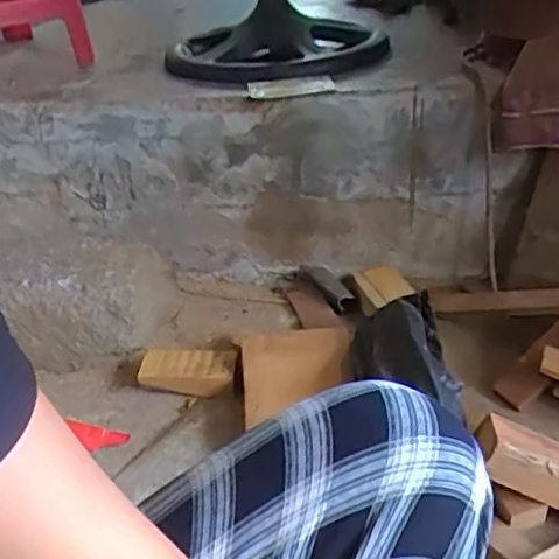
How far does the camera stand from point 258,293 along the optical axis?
1207 mm

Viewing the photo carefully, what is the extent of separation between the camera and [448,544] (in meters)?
0.329

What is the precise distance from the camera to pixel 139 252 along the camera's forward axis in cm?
112.4

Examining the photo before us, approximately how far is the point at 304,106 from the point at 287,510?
0.818 m

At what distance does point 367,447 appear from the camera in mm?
333

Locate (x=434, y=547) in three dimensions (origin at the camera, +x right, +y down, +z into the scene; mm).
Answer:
(78, 135, 327)

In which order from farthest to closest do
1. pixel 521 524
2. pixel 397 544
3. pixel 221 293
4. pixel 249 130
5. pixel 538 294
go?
pixel 221 293
pixel 249 130
pixel 538 294
pixel 521 524
pixel 397 544

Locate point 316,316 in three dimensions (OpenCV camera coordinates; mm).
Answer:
(64, 64, 1122)

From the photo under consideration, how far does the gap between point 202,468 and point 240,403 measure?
1.938ft

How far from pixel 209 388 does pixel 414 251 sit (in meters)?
0.498

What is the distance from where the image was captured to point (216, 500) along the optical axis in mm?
338

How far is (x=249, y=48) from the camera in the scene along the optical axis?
3.748 feet

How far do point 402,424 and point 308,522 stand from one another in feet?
0.230

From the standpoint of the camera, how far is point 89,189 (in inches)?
45.55

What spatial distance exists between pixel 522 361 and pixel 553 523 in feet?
0.806

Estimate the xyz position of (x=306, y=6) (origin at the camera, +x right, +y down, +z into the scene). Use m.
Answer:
(0.077, -0.783, 1.911)

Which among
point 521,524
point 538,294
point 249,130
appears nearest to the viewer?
point 521,524

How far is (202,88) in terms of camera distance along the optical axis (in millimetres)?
1130

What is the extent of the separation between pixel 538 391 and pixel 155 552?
2.528 feet

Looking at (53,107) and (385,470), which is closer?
(385,470)

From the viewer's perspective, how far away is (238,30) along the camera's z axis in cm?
122.8

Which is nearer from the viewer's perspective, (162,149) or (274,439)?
(274,439)
